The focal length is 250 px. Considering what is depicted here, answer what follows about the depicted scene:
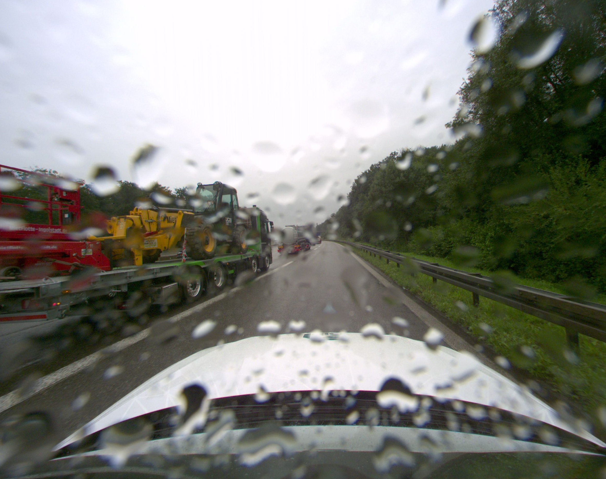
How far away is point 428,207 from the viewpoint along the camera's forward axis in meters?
30.3

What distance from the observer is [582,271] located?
24.9 ft

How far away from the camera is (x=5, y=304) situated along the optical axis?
134 inches

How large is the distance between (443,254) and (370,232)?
36.5m

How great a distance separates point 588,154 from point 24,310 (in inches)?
720

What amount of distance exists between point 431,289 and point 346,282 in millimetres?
2802

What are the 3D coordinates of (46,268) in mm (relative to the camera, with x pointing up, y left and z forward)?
(-510, 4569, 4831)

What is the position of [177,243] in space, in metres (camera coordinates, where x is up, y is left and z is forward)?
(-0.11, 3.50, 7.35)

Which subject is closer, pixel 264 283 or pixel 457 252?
pixel 264 283

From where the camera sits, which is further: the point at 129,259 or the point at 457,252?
the point at 457,252

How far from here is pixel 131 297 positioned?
4793 millimetres

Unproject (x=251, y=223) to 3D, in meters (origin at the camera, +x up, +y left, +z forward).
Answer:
(0.74, 2.40, 12.14)

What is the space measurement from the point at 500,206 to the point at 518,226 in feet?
10.8

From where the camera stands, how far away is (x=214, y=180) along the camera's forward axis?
8.56 meters

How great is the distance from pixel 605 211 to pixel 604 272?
237 centimetres

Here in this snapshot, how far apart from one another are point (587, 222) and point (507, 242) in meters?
4.02

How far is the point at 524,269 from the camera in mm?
10143

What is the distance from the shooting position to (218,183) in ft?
28.4

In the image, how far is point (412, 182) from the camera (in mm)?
26433

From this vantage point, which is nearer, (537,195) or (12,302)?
(12,302)

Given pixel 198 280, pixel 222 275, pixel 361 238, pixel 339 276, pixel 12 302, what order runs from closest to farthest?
1. pixel 12 302
2. pixel 198 280
3. pixel 222 275
4. pixel 339 276
5. pixel 361 238

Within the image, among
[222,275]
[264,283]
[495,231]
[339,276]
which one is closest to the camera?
[222,275]

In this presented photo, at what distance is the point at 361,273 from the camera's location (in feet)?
34.1
